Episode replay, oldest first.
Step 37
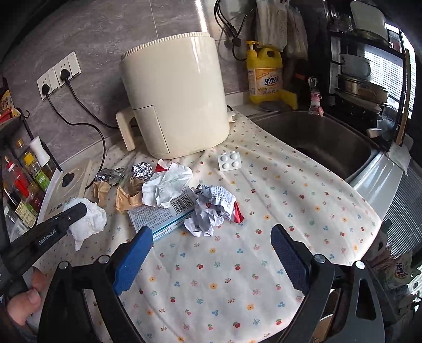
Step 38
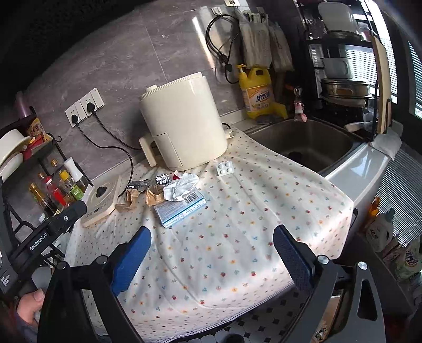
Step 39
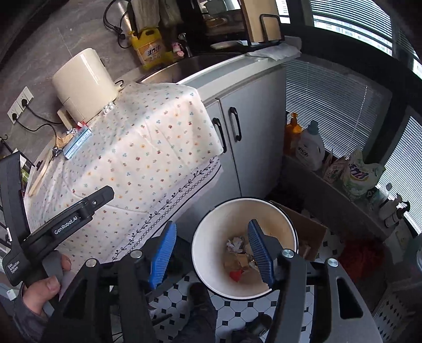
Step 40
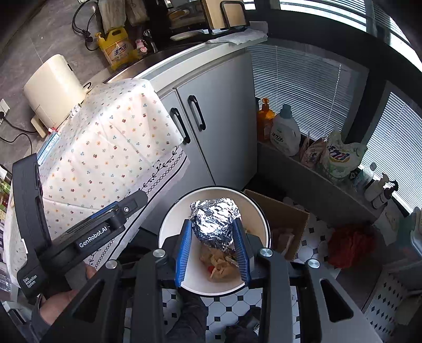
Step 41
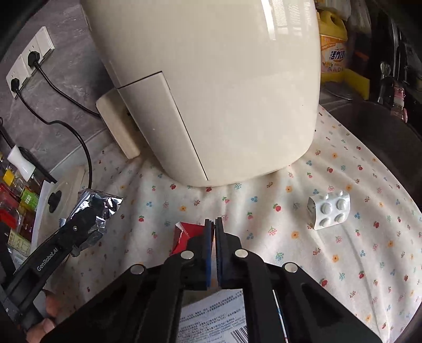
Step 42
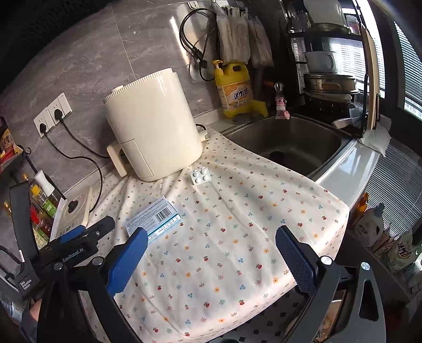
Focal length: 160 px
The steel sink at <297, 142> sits 54 cm from the camera.
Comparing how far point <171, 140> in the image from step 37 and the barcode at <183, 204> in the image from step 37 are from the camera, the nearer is the barcode at <183, 204> in the image from step 37.
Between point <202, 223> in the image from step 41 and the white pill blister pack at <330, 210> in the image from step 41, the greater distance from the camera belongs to point <202, 223> in the image from step 41.
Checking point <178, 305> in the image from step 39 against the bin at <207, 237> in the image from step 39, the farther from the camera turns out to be point <178, 305> in the image from step 39.
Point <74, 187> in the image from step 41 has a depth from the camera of 24 cm.
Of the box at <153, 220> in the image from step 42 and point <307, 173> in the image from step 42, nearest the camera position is the box at <153, 220> in the image from step 42.
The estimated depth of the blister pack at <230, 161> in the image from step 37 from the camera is 30 cm.
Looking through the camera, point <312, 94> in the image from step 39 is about 54 cm away.
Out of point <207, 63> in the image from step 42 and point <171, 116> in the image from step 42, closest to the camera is point <171, 116> in the image from step 42.
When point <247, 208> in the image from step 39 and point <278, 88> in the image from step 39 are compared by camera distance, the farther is point <278, 88> in the image from step 39.
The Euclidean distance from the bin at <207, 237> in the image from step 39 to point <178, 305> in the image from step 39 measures 81 cm.
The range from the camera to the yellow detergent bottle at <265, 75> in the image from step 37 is 45 cm.
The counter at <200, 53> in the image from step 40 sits 31 cm from the camera.
